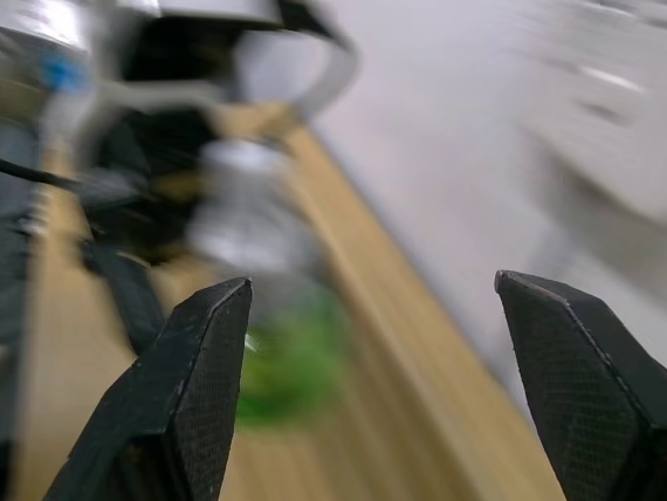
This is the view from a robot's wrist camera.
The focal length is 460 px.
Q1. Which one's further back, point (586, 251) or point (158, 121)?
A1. Probably point (586, 251).

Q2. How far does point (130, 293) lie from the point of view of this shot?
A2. Roughly 144mm.

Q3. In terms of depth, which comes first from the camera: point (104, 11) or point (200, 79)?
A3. Point (104, 11) is in front.

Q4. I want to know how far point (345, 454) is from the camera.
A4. It's about 288mm away.

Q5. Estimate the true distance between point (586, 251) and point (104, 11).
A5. Just about 260mm.

